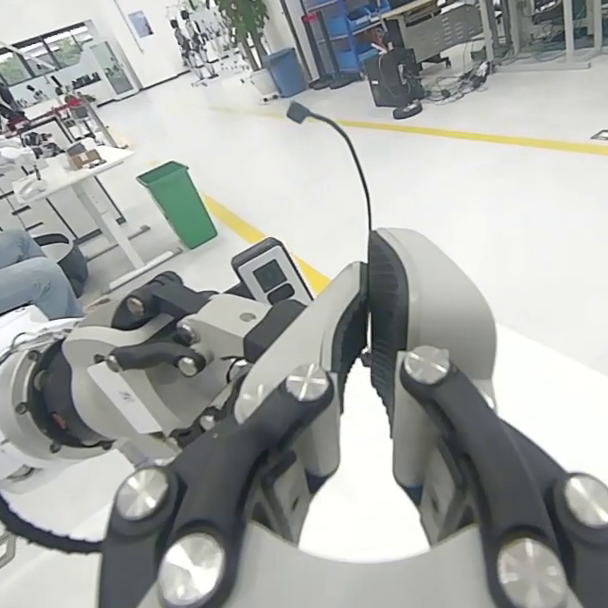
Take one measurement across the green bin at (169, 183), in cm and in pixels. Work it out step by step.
True span ≈ 49.2 cm
Opposite edges: (157, 167), (209, 239)
Span in pixels = √((209 - 157)² + (239 - 167)²) = 89 px
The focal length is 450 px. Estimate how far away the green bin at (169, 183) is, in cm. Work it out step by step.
Depth = focal length · true span / span in pixels = 450 · 49.2 / 89 = 248.8 cm
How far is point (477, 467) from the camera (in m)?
0.071
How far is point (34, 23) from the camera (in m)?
5.430
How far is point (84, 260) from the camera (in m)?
2.683
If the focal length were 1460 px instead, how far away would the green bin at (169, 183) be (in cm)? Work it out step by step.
Depth = focal length · true span / span in pixels = 1460 · 49.2 / 89 = 807.1 cm
